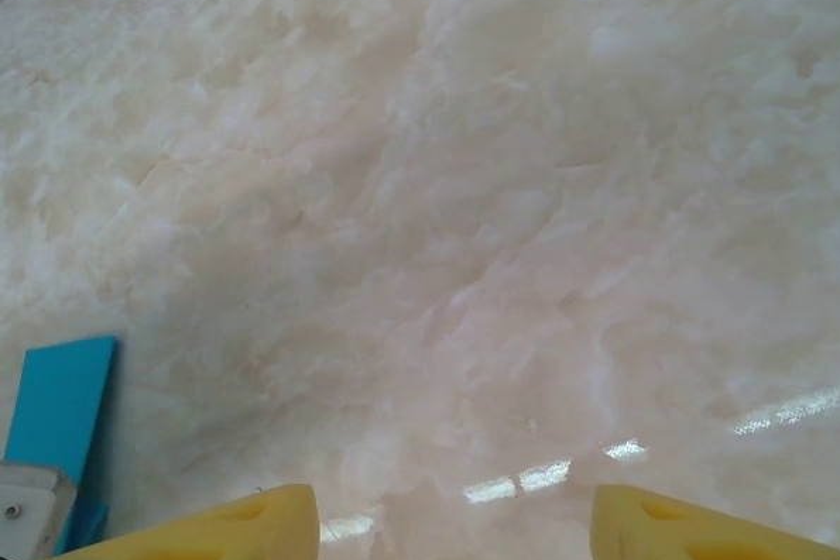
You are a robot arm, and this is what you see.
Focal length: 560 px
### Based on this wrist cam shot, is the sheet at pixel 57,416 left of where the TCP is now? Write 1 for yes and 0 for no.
1

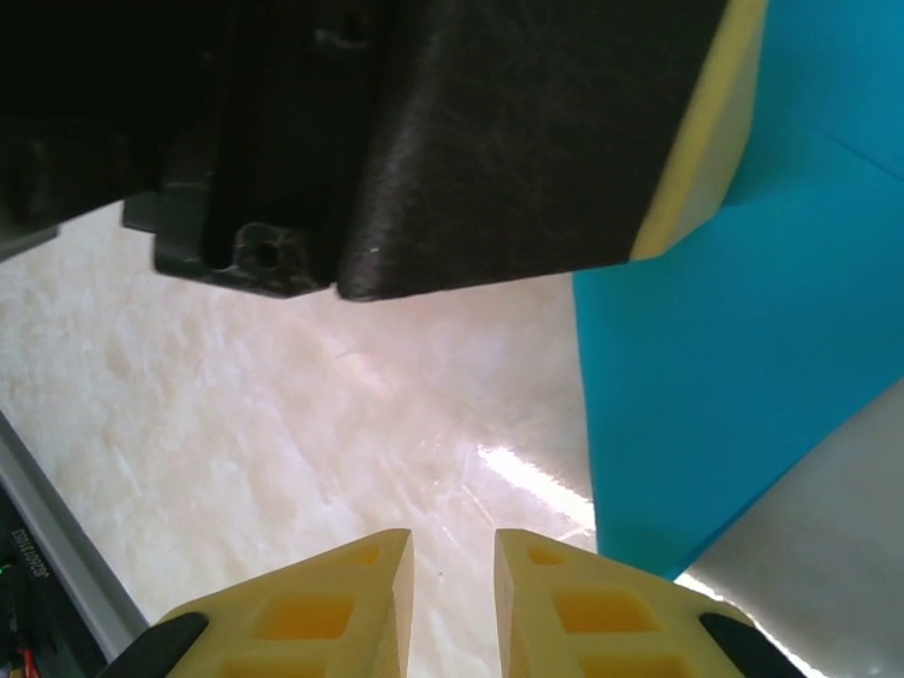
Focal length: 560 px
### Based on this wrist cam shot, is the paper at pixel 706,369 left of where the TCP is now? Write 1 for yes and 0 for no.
0

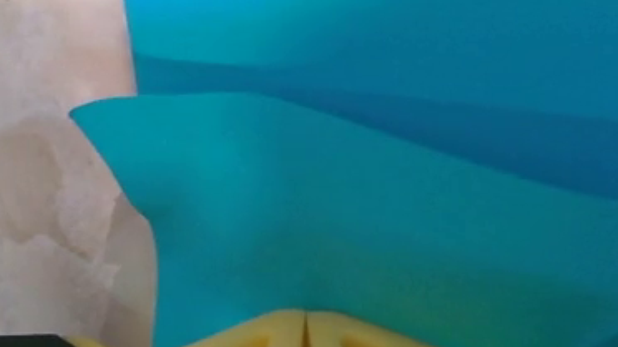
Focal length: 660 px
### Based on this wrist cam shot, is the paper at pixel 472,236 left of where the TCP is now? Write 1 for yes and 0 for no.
0

